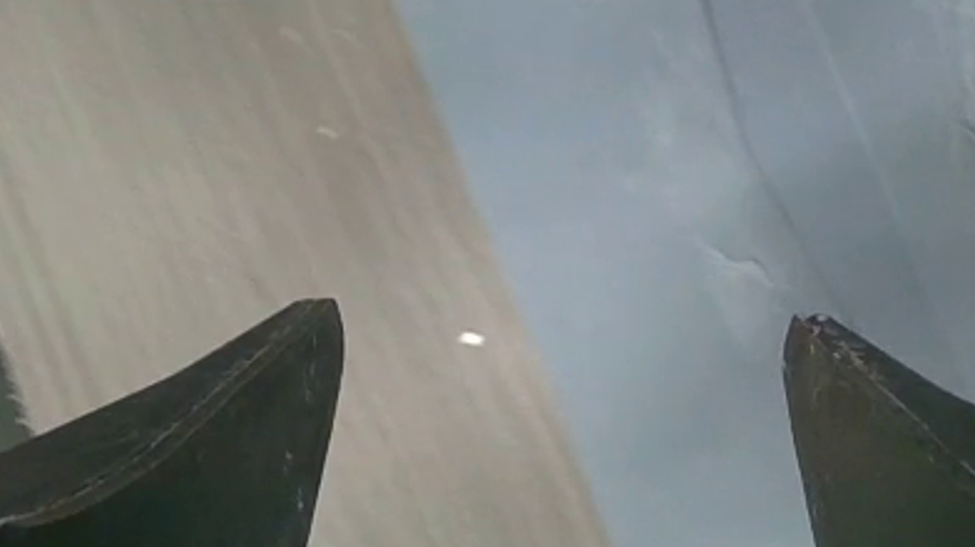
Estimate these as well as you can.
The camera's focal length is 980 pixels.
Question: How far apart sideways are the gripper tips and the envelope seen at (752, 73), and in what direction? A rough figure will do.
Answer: Roughly 49mm to the right.

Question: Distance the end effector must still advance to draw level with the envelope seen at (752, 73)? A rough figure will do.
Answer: 113mm from the fingertips.

